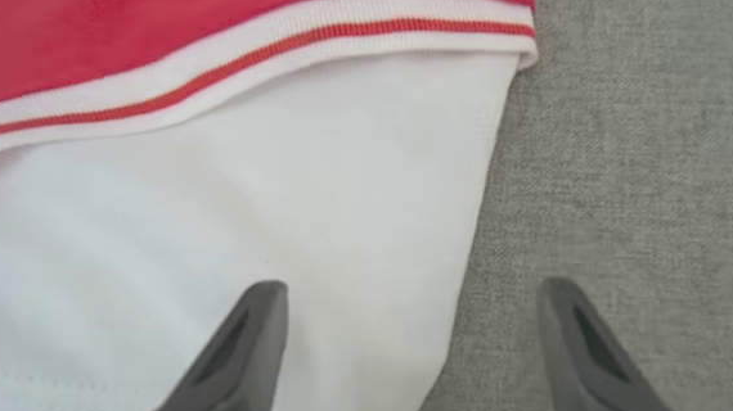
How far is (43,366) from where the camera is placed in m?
0.133

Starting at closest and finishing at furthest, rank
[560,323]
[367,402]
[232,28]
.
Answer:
[560,323] → [367,402] → [232,28]

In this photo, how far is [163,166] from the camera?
0.140m

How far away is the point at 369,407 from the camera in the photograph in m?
0.123

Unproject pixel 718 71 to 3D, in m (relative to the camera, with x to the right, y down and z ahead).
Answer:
(0.080, -0.031, 0.138)

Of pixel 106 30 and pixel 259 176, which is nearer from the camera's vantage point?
pixel 259 176

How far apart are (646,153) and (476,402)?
0.214ft

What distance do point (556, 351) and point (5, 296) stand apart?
0.110 meters

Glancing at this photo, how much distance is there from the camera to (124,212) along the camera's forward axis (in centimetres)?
13.6

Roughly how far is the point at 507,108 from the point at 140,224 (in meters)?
0.082

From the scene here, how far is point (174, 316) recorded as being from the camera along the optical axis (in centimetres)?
13.1

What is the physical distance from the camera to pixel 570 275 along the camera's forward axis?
0.128 meters

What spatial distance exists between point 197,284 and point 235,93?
0.043 m

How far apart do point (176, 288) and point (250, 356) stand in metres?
0.047

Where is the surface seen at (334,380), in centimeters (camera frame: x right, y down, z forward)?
(-0.6, 3.4, 12.3)

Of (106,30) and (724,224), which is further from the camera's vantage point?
(106,30)

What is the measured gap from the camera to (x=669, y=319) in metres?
0.123

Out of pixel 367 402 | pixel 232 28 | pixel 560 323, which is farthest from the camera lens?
pixel 232 28

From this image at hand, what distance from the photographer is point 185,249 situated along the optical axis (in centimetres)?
13.2

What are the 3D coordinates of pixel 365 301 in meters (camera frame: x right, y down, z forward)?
(0.000, 0.019, 0.127)

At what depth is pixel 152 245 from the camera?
5.25 inches

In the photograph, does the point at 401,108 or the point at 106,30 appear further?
the point at 106,30
